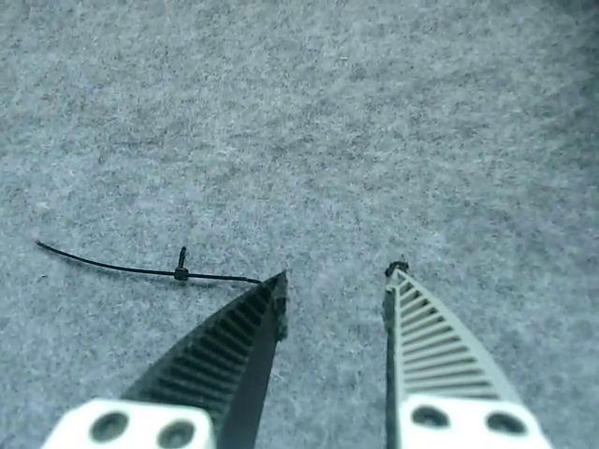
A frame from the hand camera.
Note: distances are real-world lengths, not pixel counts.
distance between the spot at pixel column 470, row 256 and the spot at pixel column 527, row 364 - 4.0cm.
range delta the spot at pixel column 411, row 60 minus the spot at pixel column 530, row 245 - 2.6cm.
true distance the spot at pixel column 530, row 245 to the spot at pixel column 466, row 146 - 4.4cm.
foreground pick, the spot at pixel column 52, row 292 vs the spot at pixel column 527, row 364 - The spot at pixel column 527, row 364.
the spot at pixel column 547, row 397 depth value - 14.0cm.
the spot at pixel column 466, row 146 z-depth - 16.5cm.
